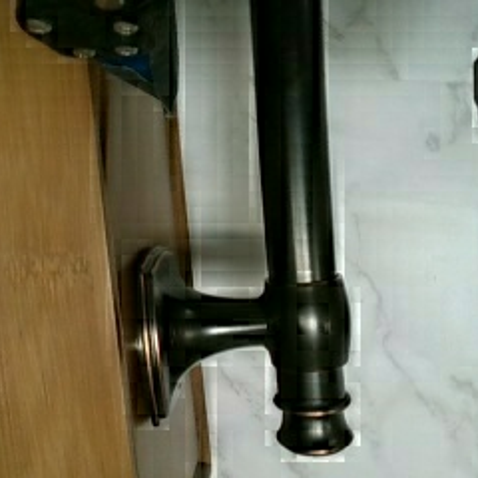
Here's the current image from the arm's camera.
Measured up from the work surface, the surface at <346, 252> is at 0.0 inches.
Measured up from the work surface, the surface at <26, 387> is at 5.0 inches.
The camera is 10.6 inches above the work surface.
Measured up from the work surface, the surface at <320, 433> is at 3.4 inches.
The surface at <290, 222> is 3.2 inches above the work surface.
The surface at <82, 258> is 5.0 inches above the work surface.
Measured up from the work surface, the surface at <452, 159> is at 0.0 inches.
